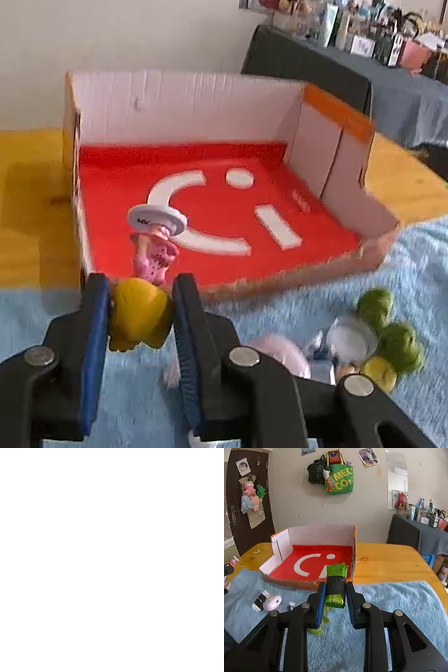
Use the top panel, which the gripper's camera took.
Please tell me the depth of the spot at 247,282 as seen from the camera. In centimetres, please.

26.1 cm.

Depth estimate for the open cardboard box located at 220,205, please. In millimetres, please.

Maybe 395 mm.

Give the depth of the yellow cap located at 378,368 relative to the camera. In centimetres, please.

About 25.3 cm.

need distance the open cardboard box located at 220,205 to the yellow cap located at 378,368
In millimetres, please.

The distance is about 226 mm.

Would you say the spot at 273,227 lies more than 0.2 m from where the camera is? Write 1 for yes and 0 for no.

1

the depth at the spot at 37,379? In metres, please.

The depth is 0.064 m.

